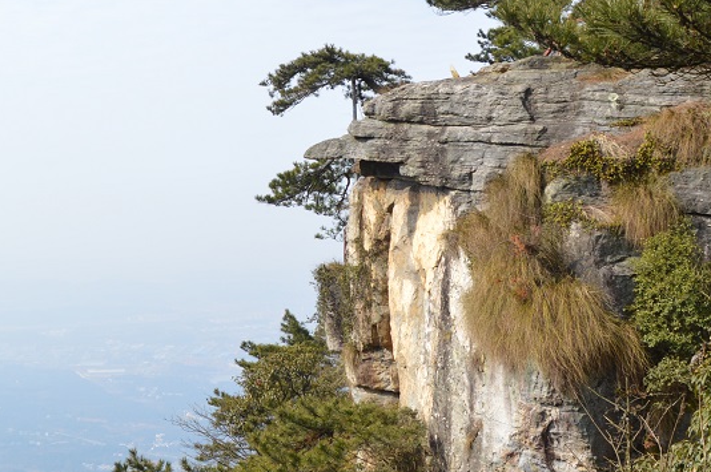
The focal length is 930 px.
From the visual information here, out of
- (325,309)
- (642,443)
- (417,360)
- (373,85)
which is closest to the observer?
(642,443)

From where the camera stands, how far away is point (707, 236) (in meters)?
10.6

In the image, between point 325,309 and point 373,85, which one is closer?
point 325,309

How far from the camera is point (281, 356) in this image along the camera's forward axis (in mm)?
16741

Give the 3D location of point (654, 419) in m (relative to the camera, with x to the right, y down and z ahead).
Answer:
(3.12, 1.90, 10.09)

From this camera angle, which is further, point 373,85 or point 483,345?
point 373,85

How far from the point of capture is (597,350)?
1017 centimetres

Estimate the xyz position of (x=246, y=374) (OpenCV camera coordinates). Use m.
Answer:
(-1.97, 2.48, 17.08)

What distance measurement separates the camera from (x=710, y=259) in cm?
1048

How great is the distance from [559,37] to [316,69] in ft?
41.9

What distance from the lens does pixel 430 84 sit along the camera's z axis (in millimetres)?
13050

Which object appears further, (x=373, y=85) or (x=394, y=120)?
(x=373, y=85)

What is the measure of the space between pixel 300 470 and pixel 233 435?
16.5ft

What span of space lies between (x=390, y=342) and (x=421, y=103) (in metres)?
3.83

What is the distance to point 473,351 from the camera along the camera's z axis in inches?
433

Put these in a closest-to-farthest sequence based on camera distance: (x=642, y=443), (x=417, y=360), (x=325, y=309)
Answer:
(x=642, y=443) → (x=417, y=360) → (x=325, y=309)

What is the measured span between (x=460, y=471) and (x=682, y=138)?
4655 mm

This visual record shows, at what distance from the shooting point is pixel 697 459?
20.9 feet

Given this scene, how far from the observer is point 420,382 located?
1270cm

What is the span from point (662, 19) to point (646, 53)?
1.36ft

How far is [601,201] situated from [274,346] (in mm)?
8501

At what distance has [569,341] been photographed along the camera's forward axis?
10144mm

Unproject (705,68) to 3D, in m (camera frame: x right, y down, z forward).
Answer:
(2.86, -1.38, 7.61)
